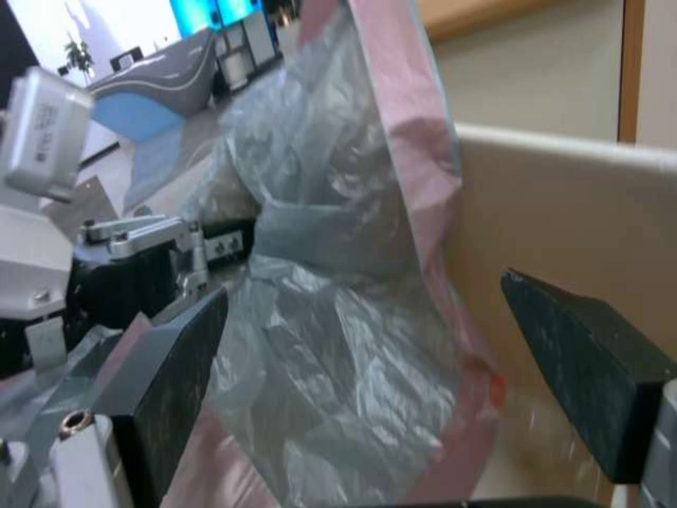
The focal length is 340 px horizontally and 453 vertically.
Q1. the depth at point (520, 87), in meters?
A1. 0.346 m.

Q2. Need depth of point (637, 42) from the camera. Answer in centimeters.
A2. 28.5 cm.

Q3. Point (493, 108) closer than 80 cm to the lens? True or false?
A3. True.

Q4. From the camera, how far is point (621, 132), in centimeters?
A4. 31.6 cm.

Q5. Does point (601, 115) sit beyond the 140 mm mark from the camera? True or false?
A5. True.

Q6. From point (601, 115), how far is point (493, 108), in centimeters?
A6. 9.6 cm.

